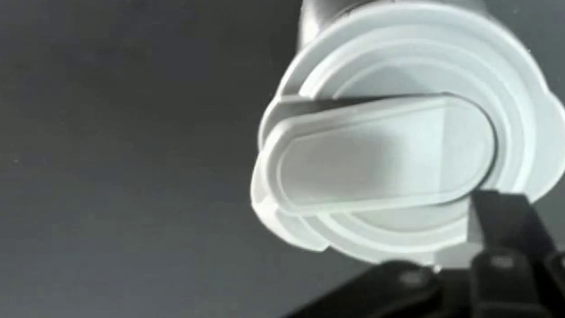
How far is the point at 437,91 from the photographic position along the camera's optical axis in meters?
0.187

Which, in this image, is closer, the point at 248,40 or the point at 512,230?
the point at 512,230

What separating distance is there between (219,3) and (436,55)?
26.9 cm

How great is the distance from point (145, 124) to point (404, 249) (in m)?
0.289

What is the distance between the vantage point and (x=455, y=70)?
0.183 m

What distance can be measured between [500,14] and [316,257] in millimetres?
225

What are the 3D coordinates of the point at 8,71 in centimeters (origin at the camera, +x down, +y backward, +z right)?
(-5.8, -46.6, -17.7)

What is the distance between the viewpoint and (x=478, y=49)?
0.592 feet

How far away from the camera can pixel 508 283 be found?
116mm

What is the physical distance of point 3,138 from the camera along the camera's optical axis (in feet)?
1.600

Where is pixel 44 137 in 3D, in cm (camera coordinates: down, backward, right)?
(-1.5, -48.4, -16.2)

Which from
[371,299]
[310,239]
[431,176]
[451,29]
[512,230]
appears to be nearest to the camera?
[371,299]

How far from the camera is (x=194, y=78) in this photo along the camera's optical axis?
453 mm

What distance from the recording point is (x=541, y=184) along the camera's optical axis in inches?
7.81

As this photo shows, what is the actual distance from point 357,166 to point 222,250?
1.058 ft

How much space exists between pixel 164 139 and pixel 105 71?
2.32 inches

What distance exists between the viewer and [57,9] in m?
0.443

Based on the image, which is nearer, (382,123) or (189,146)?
(382,123)

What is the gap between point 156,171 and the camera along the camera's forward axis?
486 millimetres

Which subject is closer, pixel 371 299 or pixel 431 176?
pixel 371 299

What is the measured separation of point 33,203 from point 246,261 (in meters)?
0.157

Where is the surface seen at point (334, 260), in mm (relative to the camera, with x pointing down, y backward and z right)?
(78, -503, 41)

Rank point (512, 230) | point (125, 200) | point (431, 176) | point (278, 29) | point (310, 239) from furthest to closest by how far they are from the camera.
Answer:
point (125, 200) → point (278, 29) → point (310, 239) → point (431, 176) → point (512, 230)
